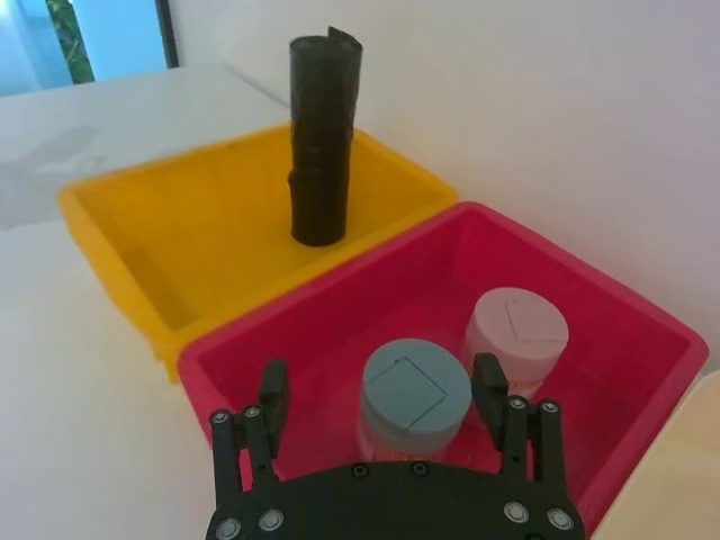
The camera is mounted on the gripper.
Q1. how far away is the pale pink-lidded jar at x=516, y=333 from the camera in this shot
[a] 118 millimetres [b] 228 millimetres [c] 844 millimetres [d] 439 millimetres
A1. [b] 228 millimetres

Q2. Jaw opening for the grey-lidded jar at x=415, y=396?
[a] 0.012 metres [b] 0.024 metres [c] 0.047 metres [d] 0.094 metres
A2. [c] 0.047 metres

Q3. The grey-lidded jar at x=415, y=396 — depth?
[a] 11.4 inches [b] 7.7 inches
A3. [b] 7.7 inches

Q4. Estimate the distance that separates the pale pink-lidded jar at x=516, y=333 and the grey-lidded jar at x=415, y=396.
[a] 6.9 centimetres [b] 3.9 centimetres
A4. [a] 6.9 centimetres

